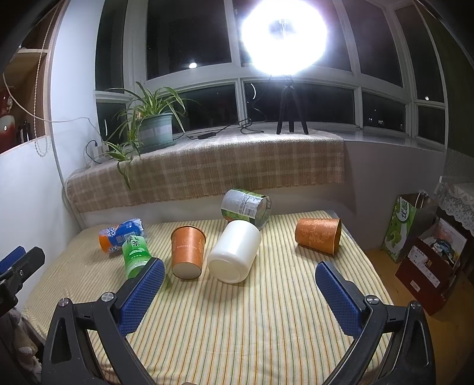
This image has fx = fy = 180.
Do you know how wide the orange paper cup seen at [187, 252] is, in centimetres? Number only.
6.0
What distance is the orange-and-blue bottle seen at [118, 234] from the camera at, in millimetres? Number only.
364
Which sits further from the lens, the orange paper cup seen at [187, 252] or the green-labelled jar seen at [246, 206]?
green-labelled jar
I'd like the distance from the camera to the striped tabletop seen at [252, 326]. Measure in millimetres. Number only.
216
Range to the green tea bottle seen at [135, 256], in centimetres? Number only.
27.4
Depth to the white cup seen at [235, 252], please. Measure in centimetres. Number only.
27.3
